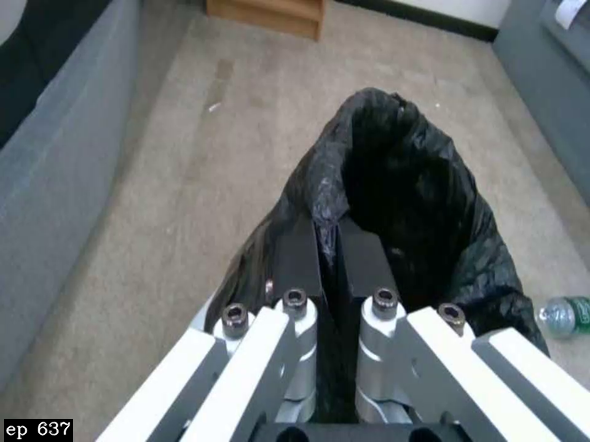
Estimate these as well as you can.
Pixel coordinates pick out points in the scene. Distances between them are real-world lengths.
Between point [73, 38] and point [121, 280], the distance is 30.7 centimetres.
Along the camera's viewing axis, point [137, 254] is 54.5 centimetres out.
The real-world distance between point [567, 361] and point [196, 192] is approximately 79.0 centimetres.
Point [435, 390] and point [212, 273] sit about 52.0 centimetres from each other.
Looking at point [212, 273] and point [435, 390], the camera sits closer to point [435, 390].
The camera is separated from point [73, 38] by 48.5 centimetres.
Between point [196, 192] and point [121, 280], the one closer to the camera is point [121, 280].
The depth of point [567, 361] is 59.3 centimetres.
